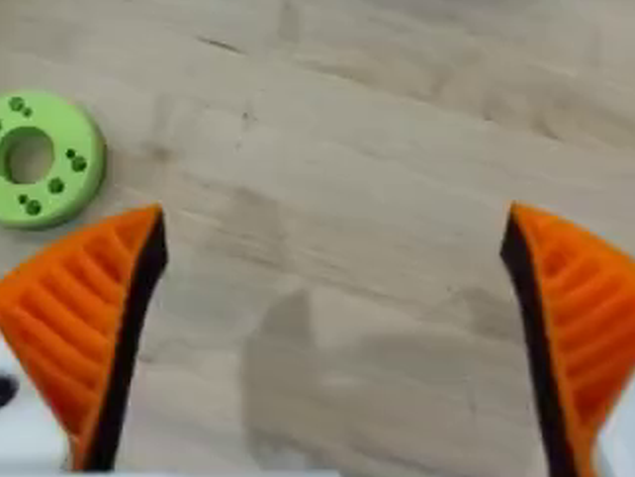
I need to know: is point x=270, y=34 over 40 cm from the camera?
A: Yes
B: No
A
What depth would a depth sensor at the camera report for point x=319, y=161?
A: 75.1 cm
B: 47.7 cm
B
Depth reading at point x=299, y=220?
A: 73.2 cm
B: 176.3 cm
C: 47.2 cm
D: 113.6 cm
C
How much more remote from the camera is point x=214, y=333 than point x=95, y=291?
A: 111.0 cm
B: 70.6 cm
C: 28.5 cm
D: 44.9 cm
C
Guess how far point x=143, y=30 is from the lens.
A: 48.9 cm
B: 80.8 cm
A
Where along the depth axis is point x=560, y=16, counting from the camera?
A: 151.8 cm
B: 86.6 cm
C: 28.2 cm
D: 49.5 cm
D
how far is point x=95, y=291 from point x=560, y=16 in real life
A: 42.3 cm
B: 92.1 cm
A
